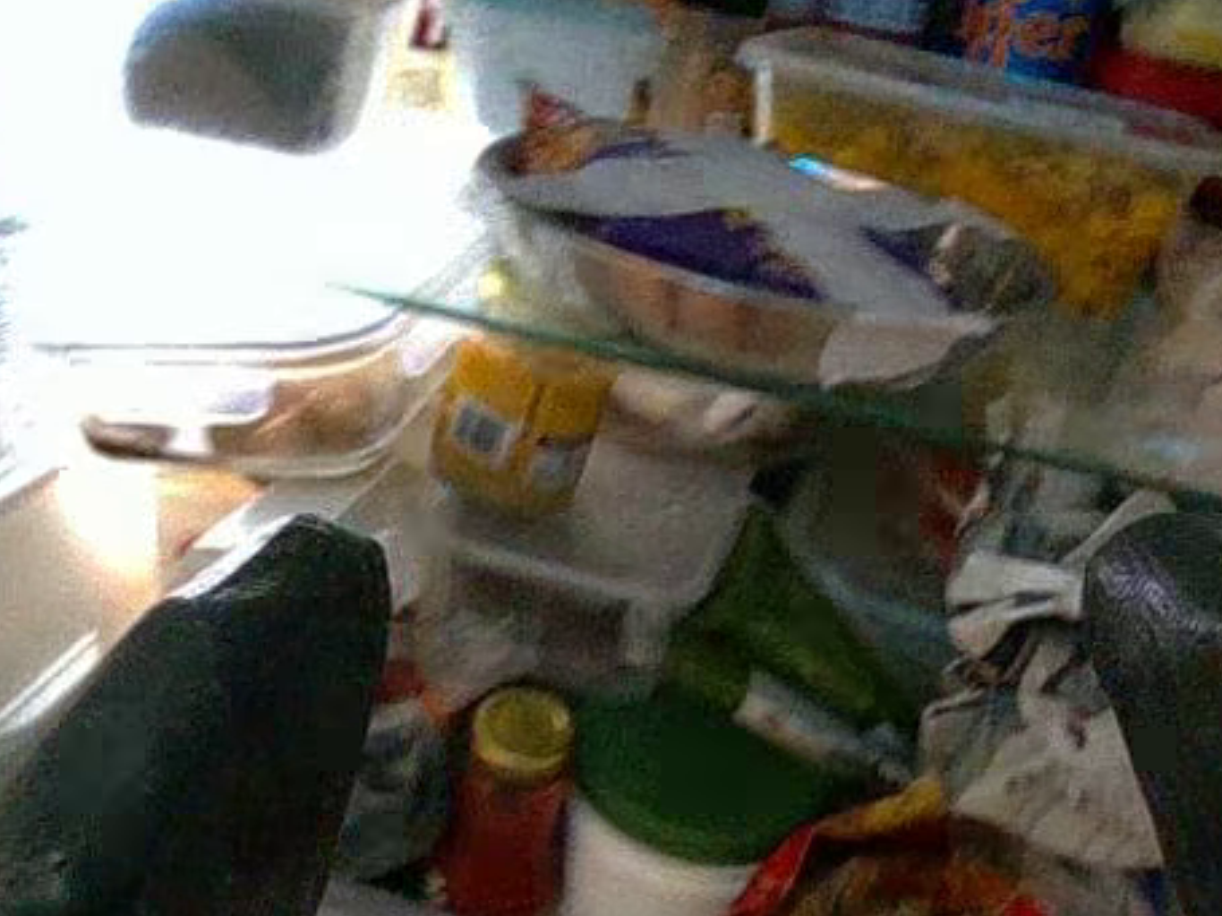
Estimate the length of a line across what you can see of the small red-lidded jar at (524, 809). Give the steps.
Physical span ≈ 4.3 cm
Opposite edges: (454, 794), (567, 819)
Span in the image = √((567 - 454)² + (819 - 794)²) = 116 px
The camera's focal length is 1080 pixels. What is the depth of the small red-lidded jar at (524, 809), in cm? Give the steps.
Depth = focal length · physical span / span in the image = 1080 · 4.3 / 116 = 40.0 cm
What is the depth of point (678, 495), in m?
0.45
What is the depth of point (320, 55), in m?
0.32
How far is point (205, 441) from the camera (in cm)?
37.5
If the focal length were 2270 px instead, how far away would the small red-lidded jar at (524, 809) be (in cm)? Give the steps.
Depth = focal length · physical span / span in the image = 2270 · 4.3 / 116 = 84.1 cm
